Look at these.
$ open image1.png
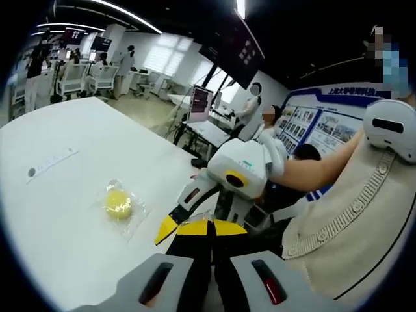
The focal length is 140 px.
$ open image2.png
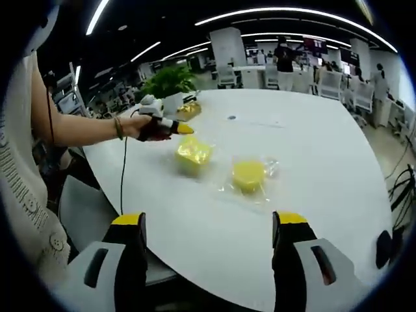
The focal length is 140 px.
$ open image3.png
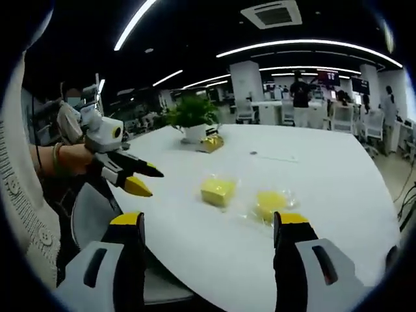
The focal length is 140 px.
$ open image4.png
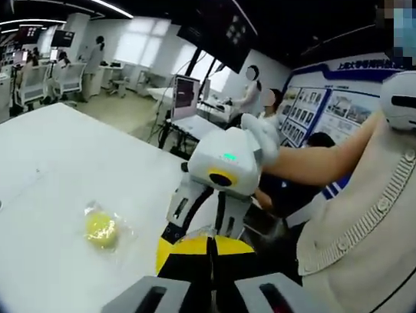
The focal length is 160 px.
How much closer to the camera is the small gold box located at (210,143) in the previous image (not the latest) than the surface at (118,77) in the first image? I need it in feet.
5.2 feet.

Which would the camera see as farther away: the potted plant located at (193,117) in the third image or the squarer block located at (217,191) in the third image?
The potted plant.

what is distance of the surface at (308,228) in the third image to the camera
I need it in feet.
0.2 feet.

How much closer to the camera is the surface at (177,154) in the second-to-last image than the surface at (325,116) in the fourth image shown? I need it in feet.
3.1 feet.

